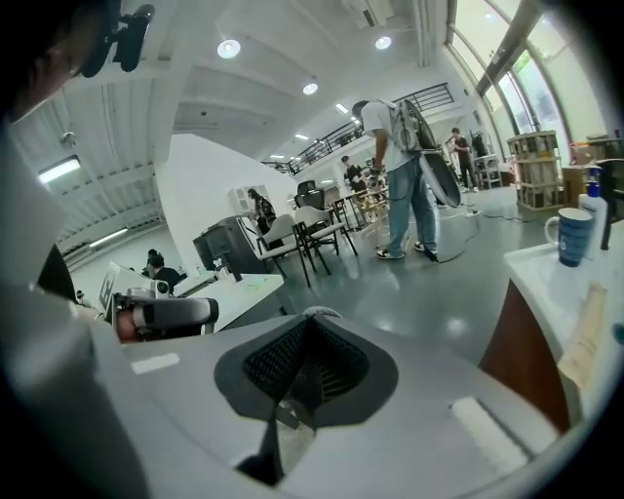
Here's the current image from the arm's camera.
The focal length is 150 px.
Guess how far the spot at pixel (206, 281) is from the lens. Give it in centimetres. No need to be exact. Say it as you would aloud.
One hundred thirty-four centimetres.

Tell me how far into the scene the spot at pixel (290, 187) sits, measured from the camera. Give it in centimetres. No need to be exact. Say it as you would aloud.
Four hundred ninety-three centimetres.

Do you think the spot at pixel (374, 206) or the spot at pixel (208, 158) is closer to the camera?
The spot at pixel (374, 206).

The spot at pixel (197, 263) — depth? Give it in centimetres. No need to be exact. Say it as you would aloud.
One hundred eighty-two centimetres.

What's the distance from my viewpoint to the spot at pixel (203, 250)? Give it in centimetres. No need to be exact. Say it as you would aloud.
Two hundred one centimetres.

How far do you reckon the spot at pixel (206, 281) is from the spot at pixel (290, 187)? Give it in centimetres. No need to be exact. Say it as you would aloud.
Four hundred thirty centimetres.

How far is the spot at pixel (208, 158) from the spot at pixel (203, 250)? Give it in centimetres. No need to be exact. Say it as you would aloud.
Two hundred thirty-seven centimetres.

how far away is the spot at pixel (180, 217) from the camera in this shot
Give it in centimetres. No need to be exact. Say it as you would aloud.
One hundred seventy-six centimetres.

